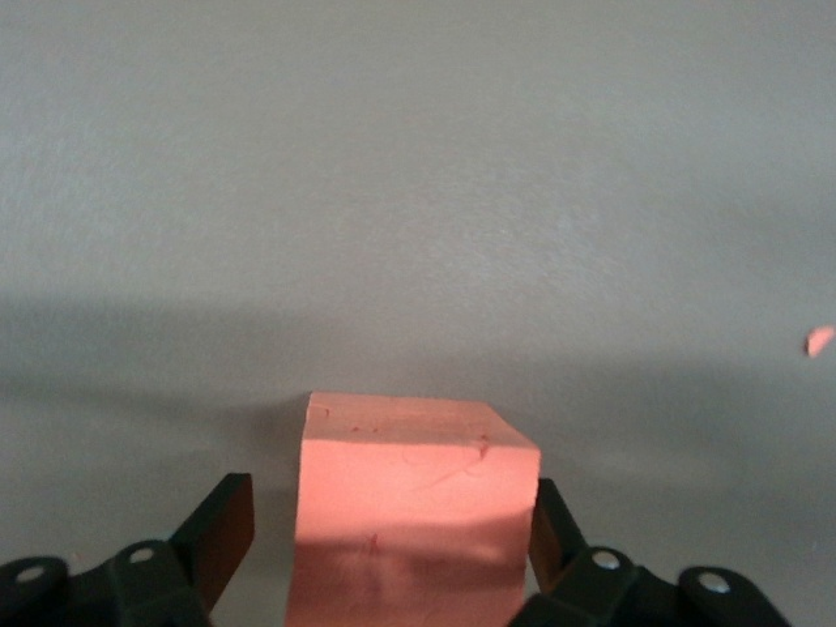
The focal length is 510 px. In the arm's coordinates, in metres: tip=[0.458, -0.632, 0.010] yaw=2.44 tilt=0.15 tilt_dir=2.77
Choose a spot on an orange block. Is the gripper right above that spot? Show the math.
Orange block: at (412, 502)
Spot straight below the gripper: (390, 510)
Gap right in the picture ~ 0.002 m
Gap up in the picture ~ 0.019 m
Picture right, in the arm's axes = (cos(yaw), sin(yaw)) = (cos(2.44), sin(2.44)) = (-0.764, 0.645)
Picture up, in the arm's axes = (-sin(yaw), cos(yaw)) = (-0.645, -0.764)
Move = gap right * picture right + gap up * picture up = 0.002 * (-0.764, 0.645) + 0.019 * (-0.645, -0.764) = (-0.014, -0.013) m
New position = tip + move = (0.458, -0.632) + (-0.014, -0.013) = (0.444, -0.645) m
Distance to move = sqrt((-0.014)**2 + (-0.013)**2) = 0.019 m
Lined up (within 0.02 m)? 0.019 < 0.02, so yes
